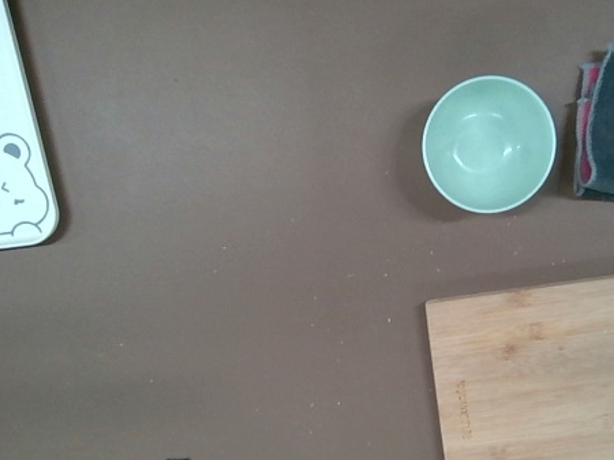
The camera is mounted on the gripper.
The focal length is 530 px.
Question: The blue bowl at (489, 144) lands on which side, right or left, if the image is flipped top-to-bottom?
Answer: Right.

Question: If the image is split into two equal columns numbered 0 and 1 from the left, which holds the wooden cutting board at (550, 384), column 1 or column 0?
Answer: Column 1.

